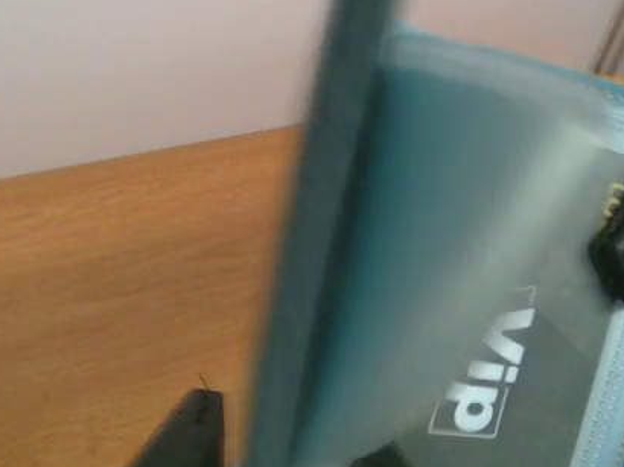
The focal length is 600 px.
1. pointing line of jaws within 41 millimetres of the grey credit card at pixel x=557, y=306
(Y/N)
N.
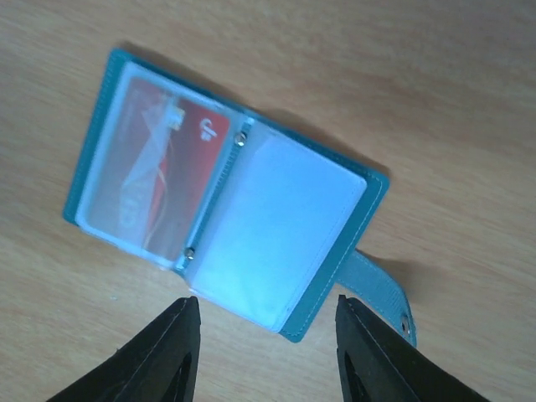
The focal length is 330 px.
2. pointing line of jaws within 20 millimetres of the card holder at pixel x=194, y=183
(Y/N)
N.
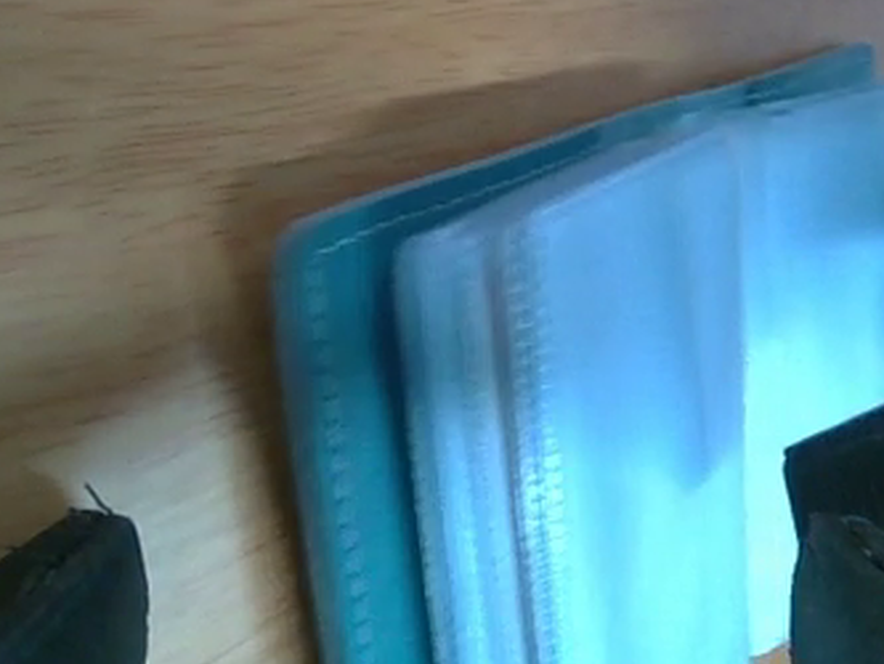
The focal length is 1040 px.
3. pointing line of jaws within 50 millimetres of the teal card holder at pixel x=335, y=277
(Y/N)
Y.
